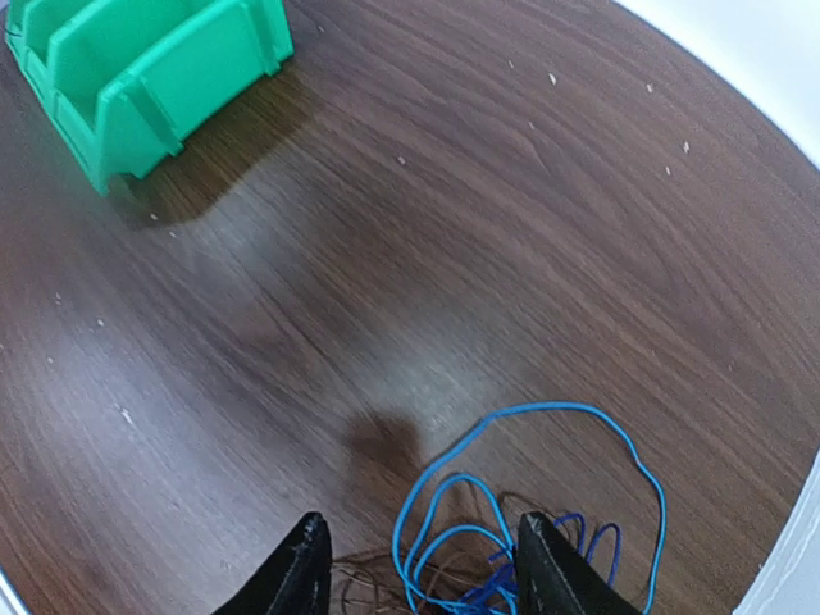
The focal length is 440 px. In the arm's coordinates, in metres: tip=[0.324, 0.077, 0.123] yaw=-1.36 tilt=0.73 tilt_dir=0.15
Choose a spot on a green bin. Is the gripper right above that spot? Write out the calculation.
Green bin: at (126, 76)
Going straight down, the gripper lands at: (412, 488)
Offset right in the picture ≈ -0.158 m
Offset up in the picture ≈ 0.203 m
Picture right, in the arm's axes = (cos(yaw), sin(yaw)) = (cos(-1.36), sin(-1.36)) = (0.209, -0.978)
Picture up, in the arm's axes = (-sin(yaw), cos(yaw)) = (0.978, 0.209)
Move = offset right × picture right + offset up × picture up = -0.158 × (0.209, -0.978) + 0.203 × (0.978, 0.209) = (0.166, 0.197) m
Goal = tip + move = (0.324, 0.077) + (0.166, 0.197) = (0.490, 0.274) m
Length of the move = √(0.166² + 0.197²) = 0.258 m
Lined up (within 0.02 m)? 0.258 ≥ 0.02, so no
